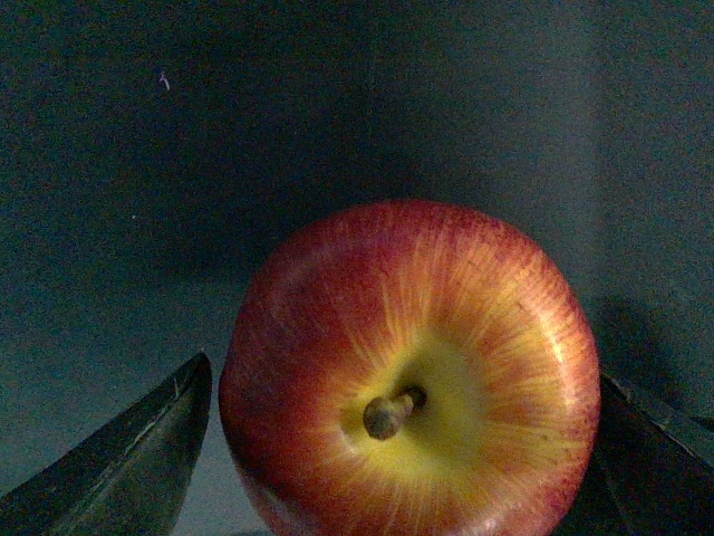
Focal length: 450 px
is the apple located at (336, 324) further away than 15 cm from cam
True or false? False.
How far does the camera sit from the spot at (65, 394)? 15 cm.
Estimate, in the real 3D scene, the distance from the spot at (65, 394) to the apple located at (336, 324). 13 cm.
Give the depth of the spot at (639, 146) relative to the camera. 13 cm.
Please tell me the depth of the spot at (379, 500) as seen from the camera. 7 cm.
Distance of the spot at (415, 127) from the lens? 13 cm.
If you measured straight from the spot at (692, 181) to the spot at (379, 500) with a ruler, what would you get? 13 cm.
